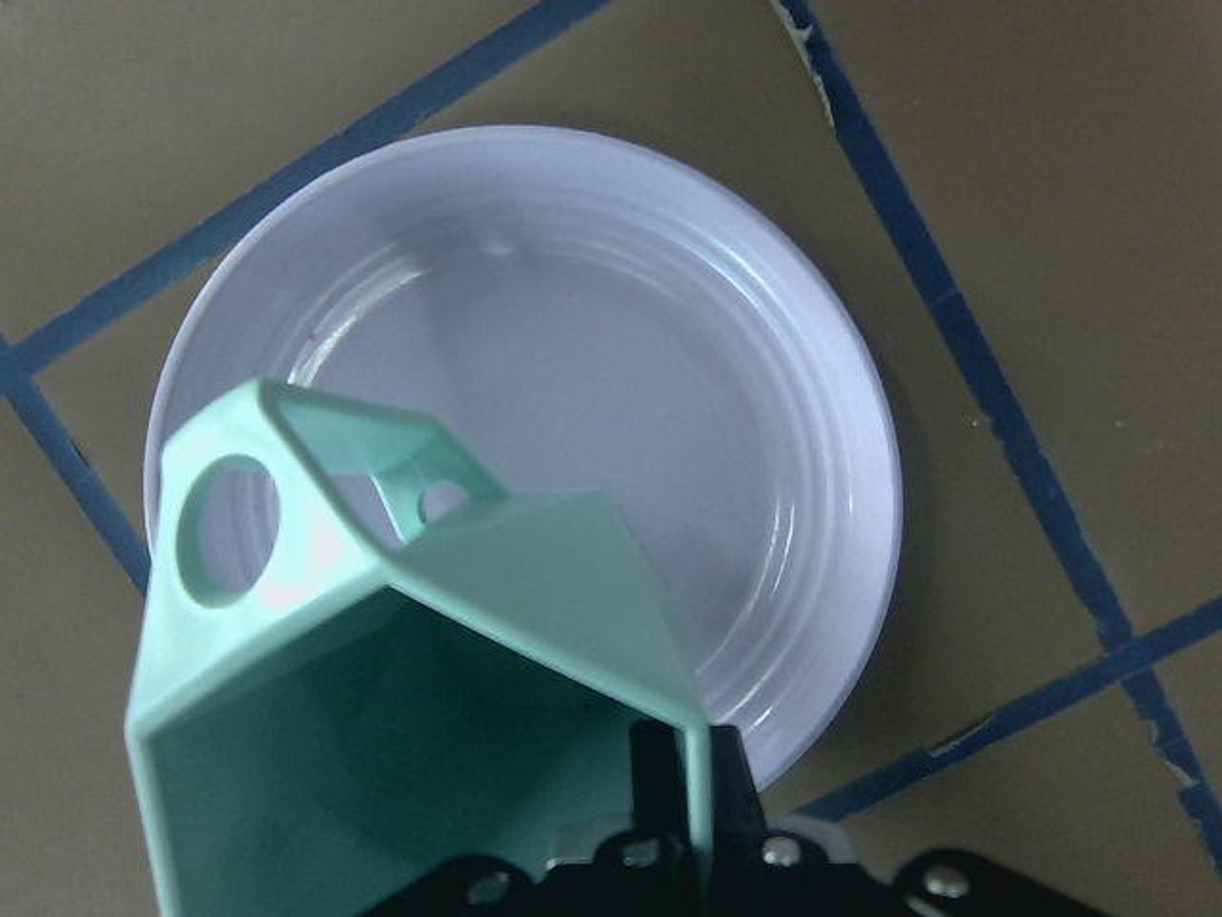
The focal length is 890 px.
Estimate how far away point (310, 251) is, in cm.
23.3
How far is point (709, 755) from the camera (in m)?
0.137
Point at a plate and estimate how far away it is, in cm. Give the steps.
Position in the image: (558, 291)
Opposite edges: (218, 269), (899, 547)
Size in pixels = √((899 − 218)² + (547 − 269)²) = 736 px
Real size ≈ 19.0 cm
Depth = focal length × real size ÷ size in pixels = 890 × 19.0 ÷ 736 = 23.0 cm
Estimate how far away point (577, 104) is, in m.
0.238
